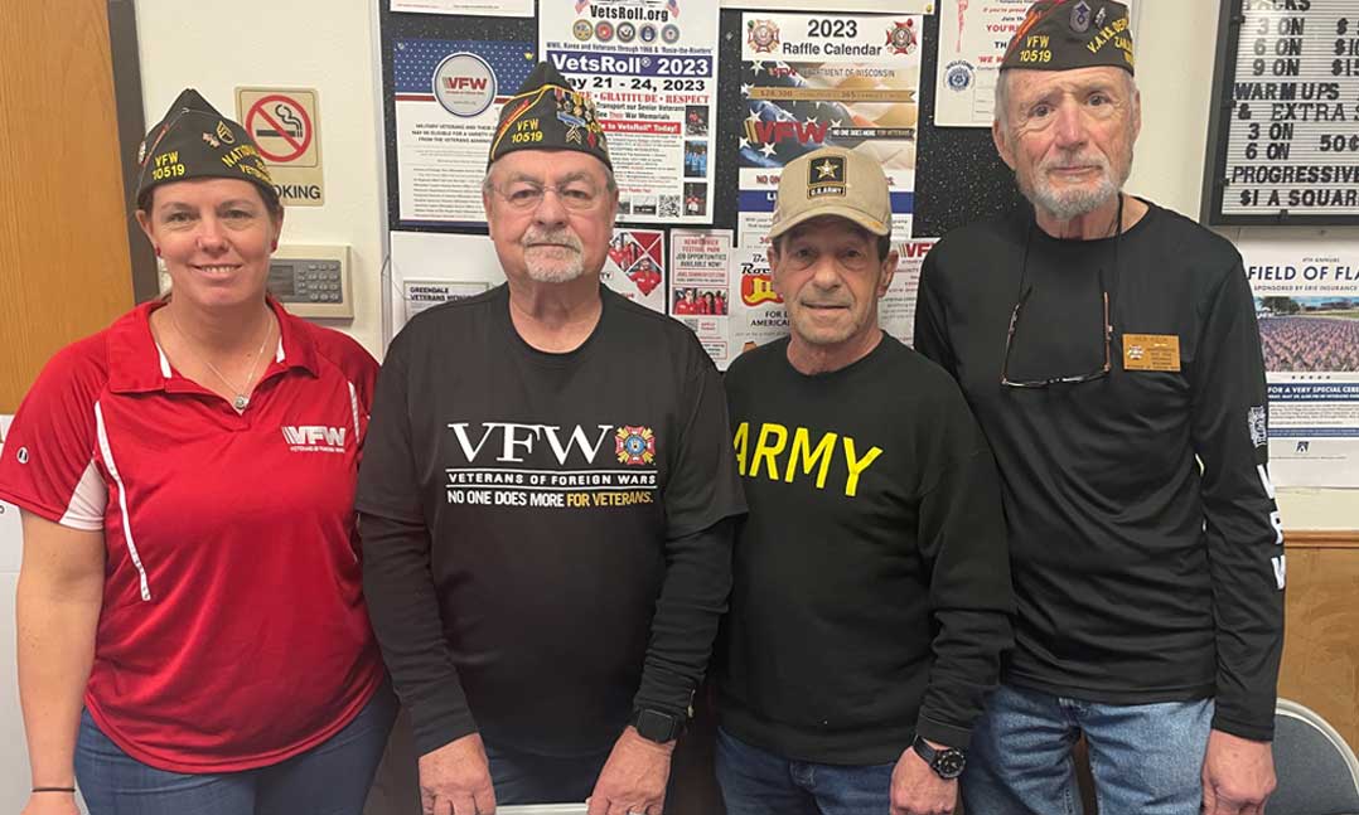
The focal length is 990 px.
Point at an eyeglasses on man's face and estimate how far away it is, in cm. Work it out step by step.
Pixel: (540, 192)
Edge pixels: (491, 188), (604, 195)
Size in pixels = sqrt((604 - 491)^2 + (195 - 188)^2) = 113 px
True size: about 15.0 cm
Depth = focal length * true size / size in pixels = 990 * 15.0 / 113 = 131.4 cm
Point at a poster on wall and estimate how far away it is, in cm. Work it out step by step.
Pixel: (826, 101)
Edge pixels: (736, 226), (910, 14)
Size in pixels = sqrt((910 - 736)^2 + (226 - 14)^2) = 274 px
True size: about 44.2 cm
Depth = focal length * true size / size in pixels = 990 * 44.2 / 274 = 159.7 cm
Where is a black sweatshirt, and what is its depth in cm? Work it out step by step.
Pixel: (1125, 457)
Edge pixels: (1026, 209), (1218, 727)
Size in pixels = sqrt((1218 - 1026)^2 + (727 - 209)^2) = 552 px
True size: about 74.0 cm
Depth = focal length * true size / size in pixels = 990 * 74.0 / 552 = 132.7 cm
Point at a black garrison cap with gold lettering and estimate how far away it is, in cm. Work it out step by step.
Pixel: (198, 146)
Edge pixels: (141, 140), (262, 156)
Size in pixels = sqrt((262 - 141)^2 + (156 - 140)^2) = 122 px
True size: about 15.5 cm
Depth = focal length * true size / size in pixels = 990 * 15.5 / 122 = 125.8 cm
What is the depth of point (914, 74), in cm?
160.4
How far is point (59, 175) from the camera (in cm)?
154.9
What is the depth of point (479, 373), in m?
1.325
